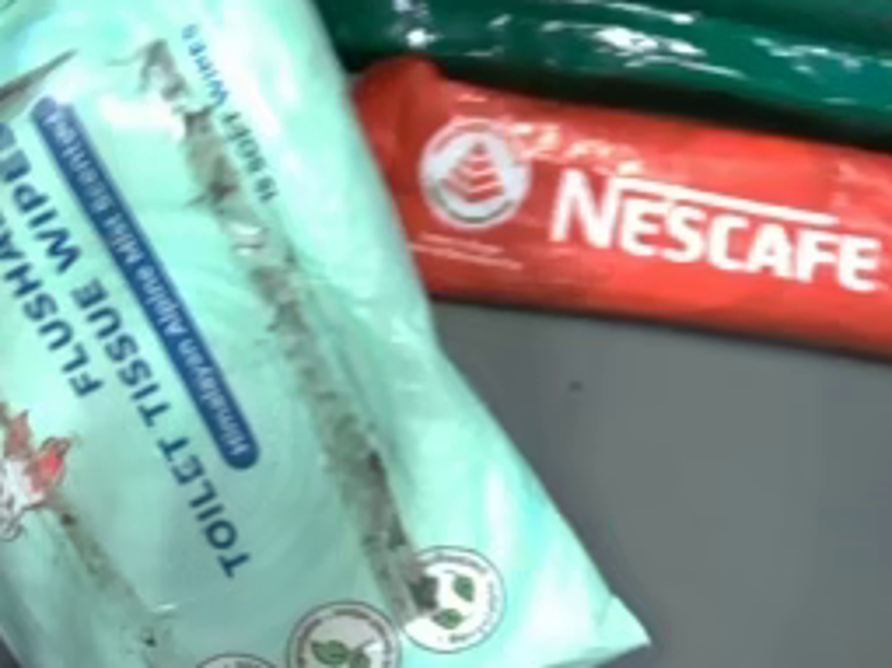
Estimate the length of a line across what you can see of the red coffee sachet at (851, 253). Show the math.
Physical size ≈ 2.8 cm
Edges: (837, 344), (869, 150)
Size in the image = √((869 − 837)² + (344 − 150)²) = 197 px
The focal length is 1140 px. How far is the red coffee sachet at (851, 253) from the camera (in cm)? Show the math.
Depth = focal length × physical size / size in the image = 1140 × 2.8 / 197 = 16.2 cm
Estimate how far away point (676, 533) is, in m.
0.175
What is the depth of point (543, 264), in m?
0.158
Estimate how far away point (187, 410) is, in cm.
13.9
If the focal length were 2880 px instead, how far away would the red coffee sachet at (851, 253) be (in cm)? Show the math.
Depth = focal length × physical size / size in the image = 2880 × 2.8 / 197 = 40.9 cm
